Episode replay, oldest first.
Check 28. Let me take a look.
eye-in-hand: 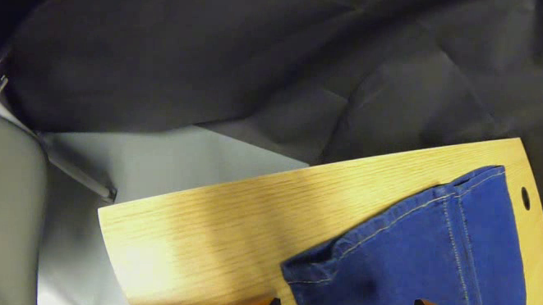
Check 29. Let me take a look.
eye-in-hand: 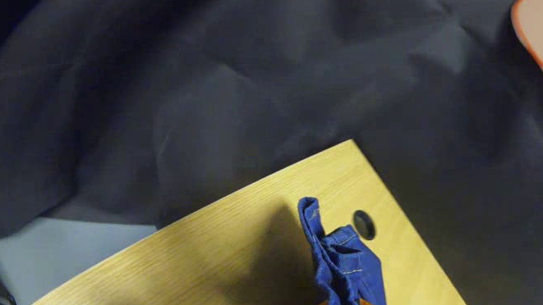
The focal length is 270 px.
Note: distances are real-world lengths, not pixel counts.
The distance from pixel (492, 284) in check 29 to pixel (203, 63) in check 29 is 33.3 in.
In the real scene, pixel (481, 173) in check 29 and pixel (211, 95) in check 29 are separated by 22.9 in, point to point.
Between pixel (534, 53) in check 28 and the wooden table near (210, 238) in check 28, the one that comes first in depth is the wooden table near (210, 238) in check 28.
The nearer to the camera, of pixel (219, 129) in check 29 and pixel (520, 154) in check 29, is pixel (520, 154) in check 29.
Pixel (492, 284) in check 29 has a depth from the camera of 13.7 in.
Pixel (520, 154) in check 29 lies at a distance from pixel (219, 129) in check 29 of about 24.6 in.
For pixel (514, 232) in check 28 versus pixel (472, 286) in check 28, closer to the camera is pixel (472, 286) in check 28.
